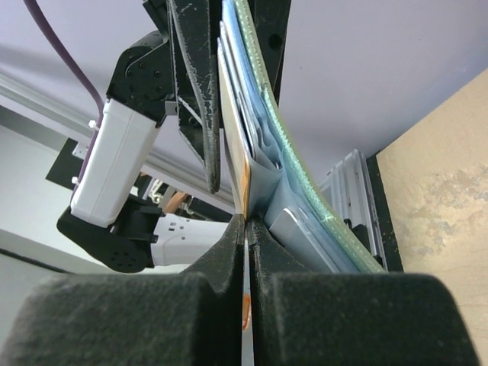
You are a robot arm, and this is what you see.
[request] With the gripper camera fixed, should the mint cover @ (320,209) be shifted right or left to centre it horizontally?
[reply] Left.
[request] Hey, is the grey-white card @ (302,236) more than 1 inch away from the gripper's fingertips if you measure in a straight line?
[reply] Yes.
